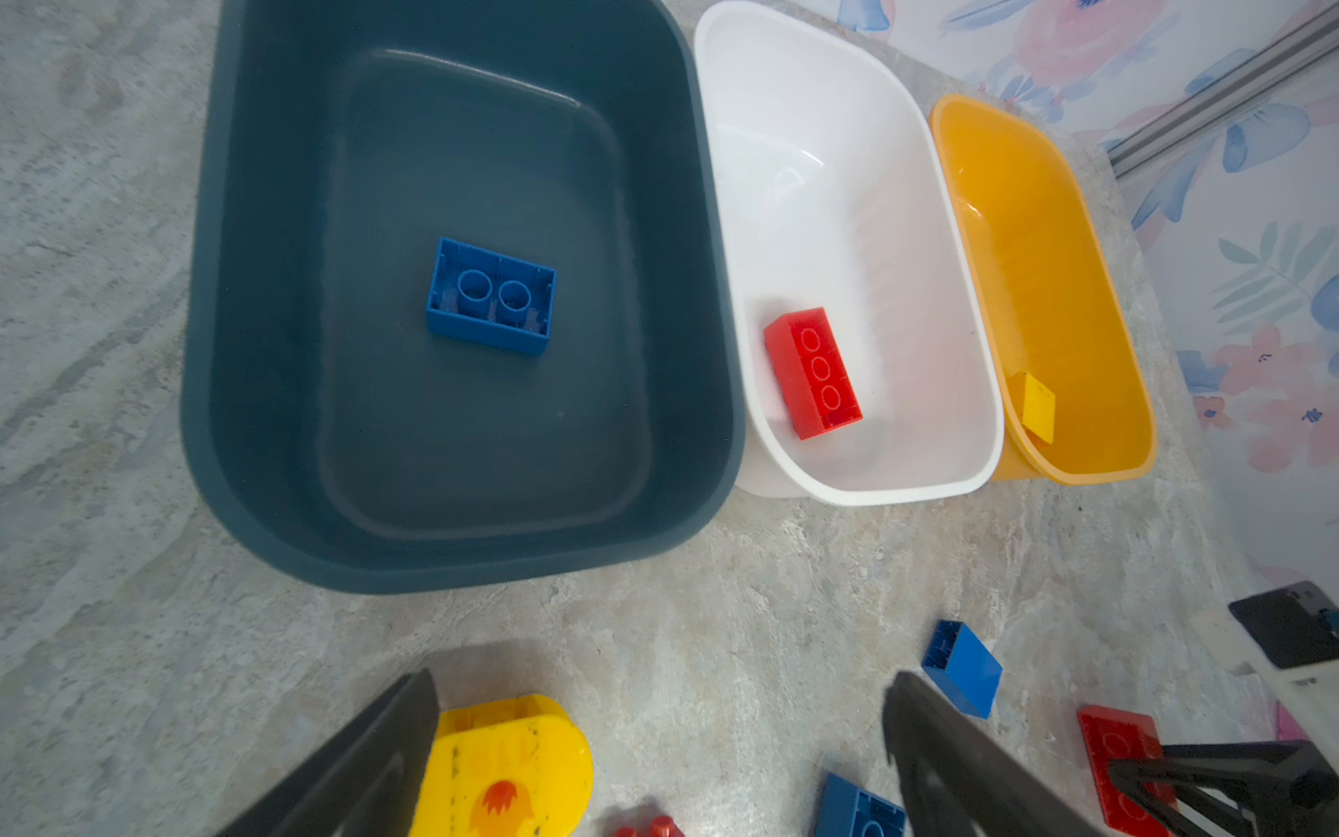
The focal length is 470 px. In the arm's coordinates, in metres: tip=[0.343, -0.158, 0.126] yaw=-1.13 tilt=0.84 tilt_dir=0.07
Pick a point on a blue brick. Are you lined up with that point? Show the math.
Blue brick: pixel (959, 664)
Where the gripper would land if lowered vertically: (549, 642)
Error right in the picture ≈ 0.227 m
Error up in the picture ≈ -0.021 m
Picture right, in the arm's axes = (cos(yaw), sin(yaw)) = (cos(-1.13), sin(-1.13)) = (0.427, -0.904)
Picture up, in the arm's axes = (-sin(yaw), cos(yaw)) = (0.904, 0.427)
Move = error right * picture right + error up * picture up = 0.227 * (0.427, -0.904) + (-0.021) * (0.904, 0.427) = (0.078, -0.214) m
Target = tip + move = (0.343, -0.158) + (0.078, -0.214) = (0.421, -0.372) m
Length of the move = sqrt(0.078^2 + (-0.214)^2) = 0.228 m
Lined up (within 0.02 m)? 0.228 >= 0.02, so no
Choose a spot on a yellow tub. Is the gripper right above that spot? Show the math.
Yellow tub: pixel (1057, 333)
Where the gripper would land if lowered vertically: (549, 642)
Error right in the picture ≈ 0.366 m
Error up in the picture ≈ 0.190 m
Picture right, in the arm's axes = (cos(yaw), sin(yaw)) = (cos(-1.13), sin(-1.13)) = (0.427, -0.904)
Picture up, in the arm's axes = (-sin(yaw), cos(yaw)) = (0.904, 0.427)
Move = error right * picture right + error up * picture up = 0.366 * (0.427, -0.904) + 0.190 * (0.904, 0.427) = (0.328, -0.250) m
Target = tip + move = (0.343, -0.158) + (0.328, -0.250) = (0.671, -0.408) m
Length of the move = sqrt(0.328^2 + (-0.250)^2) = 0.412 m
Lined up (within 0.02 m)? 0.412 >= 0.02, so no
